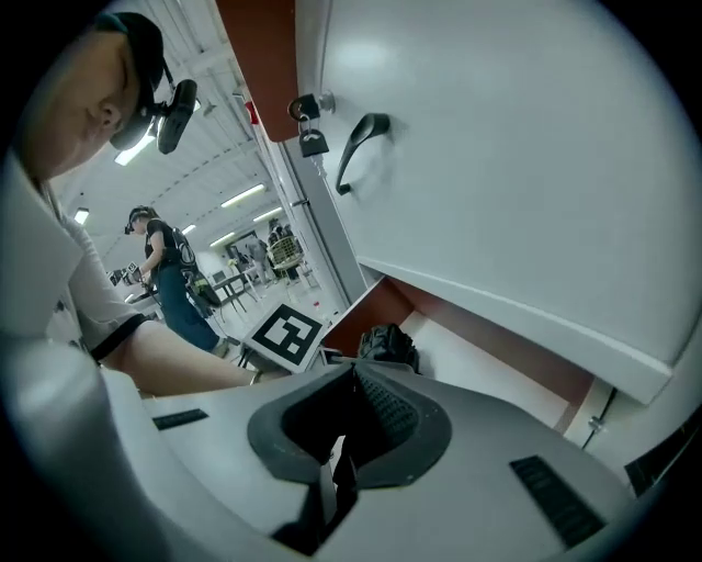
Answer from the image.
which one is more distant the spot at column 478, row 343 or the spot at column 263, row 362 -> the spot at column 478, row 343
What's the depth of the spot at column 310, row 302 in this frame in centimetres? No need to be exact. -> 172 centimetres
How much distance separates the camera from the umbrella @ column 385, row 343 in centimetres? No need to be exact. -> 20 centimetres
What's the distance from my viewpoint to the spot at column 275, row 198 in centimetres? No need to be exact. -> 369 centimetres
Calculate the distance from the umbrella @ column 385, row 343 to the spot at column 328, row 150. In centimetres, please. No need to be exact. -> 21 centimetres
Is the spot at column 328, row 150 nearer the camera than the spot at column 384, row 265 is? (Y/N) -> Y
please estimate depth for the spot at column 301, row 345
In centimetres, please. No need to be exact. -> 14 centimetres
